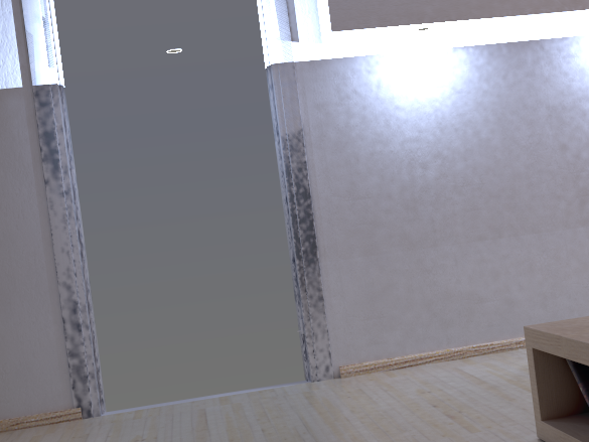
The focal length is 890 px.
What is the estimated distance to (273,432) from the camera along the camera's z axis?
2.87 meters

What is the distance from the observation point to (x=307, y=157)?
3666 mm

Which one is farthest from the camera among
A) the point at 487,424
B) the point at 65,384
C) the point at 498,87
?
the point at 498,87

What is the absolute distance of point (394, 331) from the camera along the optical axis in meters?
3.70

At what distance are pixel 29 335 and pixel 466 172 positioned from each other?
1.88 meters

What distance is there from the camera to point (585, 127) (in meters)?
3.82

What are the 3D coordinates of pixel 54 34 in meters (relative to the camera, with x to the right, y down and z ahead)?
(-0.94, -0.73, 3.58)

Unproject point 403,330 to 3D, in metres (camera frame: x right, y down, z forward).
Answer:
(0.45, 0.46, 3.70)

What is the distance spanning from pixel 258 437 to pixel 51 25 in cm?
184

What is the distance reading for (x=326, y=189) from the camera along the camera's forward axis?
368cm

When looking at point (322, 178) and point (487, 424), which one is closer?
point (487, 424)

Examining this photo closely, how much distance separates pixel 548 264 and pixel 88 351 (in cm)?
194

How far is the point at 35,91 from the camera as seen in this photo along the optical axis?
11.6ft

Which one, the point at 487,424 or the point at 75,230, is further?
the point at 75,230

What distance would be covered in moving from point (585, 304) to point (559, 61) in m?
1.06

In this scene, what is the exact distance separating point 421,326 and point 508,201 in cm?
65

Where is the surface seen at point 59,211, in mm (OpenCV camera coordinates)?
(-908, -35, 3535)

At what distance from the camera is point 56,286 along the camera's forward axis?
11.6 feet

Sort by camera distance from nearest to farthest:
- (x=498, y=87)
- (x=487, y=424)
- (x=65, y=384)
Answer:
(x=487, y=424)
(x=65, y=384)
(x=498, y=87)

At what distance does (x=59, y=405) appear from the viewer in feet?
11.6

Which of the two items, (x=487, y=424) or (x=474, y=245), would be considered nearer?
(x=487, y=424)

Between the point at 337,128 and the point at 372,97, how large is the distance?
0.20m

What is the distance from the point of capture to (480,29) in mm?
3764
